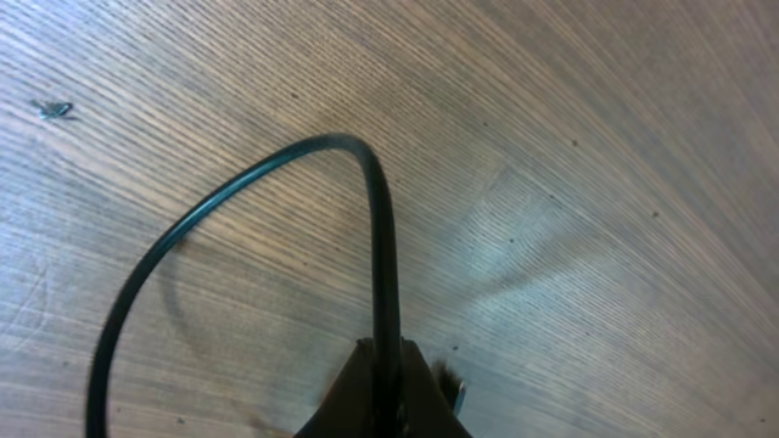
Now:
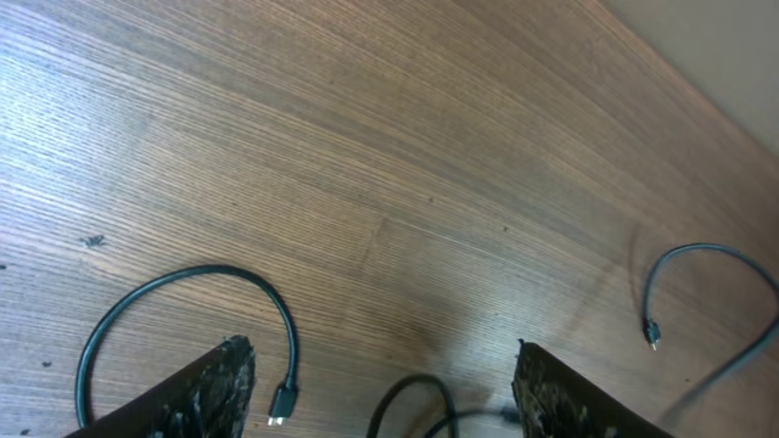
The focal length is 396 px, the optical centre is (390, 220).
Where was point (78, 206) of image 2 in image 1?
[28, 40]
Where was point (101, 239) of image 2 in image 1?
[69, 109]
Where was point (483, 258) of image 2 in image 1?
[612, 247]
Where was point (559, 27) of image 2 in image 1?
out of view
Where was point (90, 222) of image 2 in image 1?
[50, 75]
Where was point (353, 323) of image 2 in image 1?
[424, 300]
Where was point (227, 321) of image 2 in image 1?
[254, 270]
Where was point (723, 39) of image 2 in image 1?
out of view
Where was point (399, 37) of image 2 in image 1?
out of view
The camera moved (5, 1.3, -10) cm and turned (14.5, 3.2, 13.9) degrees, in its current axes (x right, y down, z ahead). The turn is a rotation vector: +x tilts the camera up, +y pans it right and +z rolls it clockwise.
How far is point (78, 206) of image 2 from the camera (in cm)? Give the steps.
In image 1: (28, 40)
Lens distortion: small
Corrected for the turn = (28, 40) rotated by (-14.5, -3.2, -13.9) degrees = (-15, 235)
Parallax in x = -15 − 78 = -93 px
Pixels from centre = -15 − 390 = -405 px
Depth = (focal length × move right − pixels from centre × move ahead) / parallax = (396 × 5 − (-405) × (-10)) / (-93) = (1980 − 4050) / (-93) = -2070 / (-93) = 22.3 cm
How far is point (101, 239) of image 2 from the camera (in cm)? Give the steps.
In image 1: (69, 109)
Lens distortion: small
Corrected for the turn = (69, 109) rotated by (-14.5, -3.2, -13.9) degrees = (30, 293)
Parallax in x = 30 − 101 = -71 px
Pixels from centre = 30 − 390 = -360 px
Depth = (focal length × move right − pixels from centre × move ahead) / parallax = (396 × 5 − (-360) × (-10)) / (-71) = (1980 − 3600) / (-71) = -1620 / (-71) = 22.8 cm
